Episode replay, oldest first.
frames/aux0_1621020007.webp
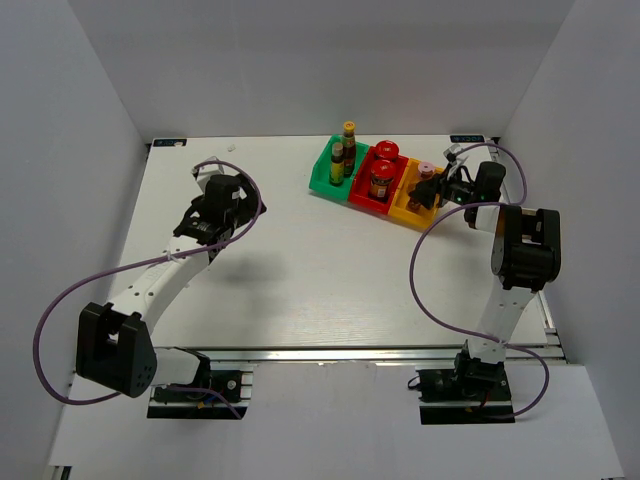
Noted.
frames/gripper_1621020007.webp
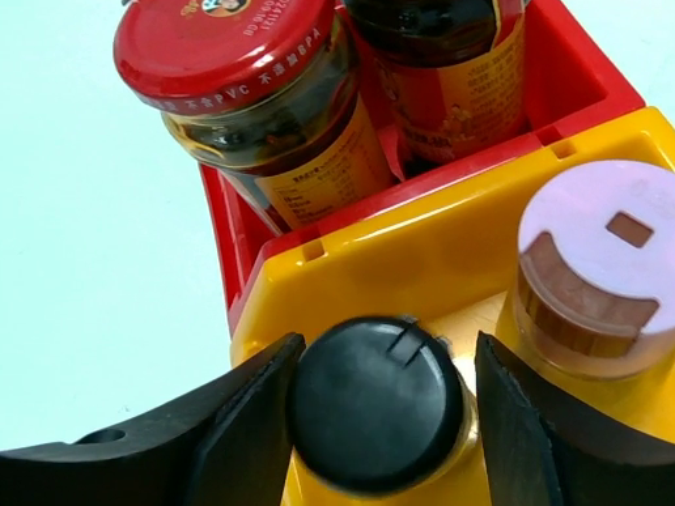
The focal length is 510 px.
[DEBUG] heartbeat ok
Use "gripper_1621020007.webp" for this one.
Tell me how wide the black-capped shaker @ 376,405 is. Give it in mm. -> 40 mm
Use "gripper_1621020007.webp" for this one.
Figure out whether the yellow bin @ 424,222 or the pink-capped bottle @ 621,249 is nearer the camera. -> the pink-capped bottle
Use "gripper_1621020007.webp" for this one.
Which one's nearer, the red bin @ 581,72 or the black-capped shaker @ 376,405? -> the black-capped shaker
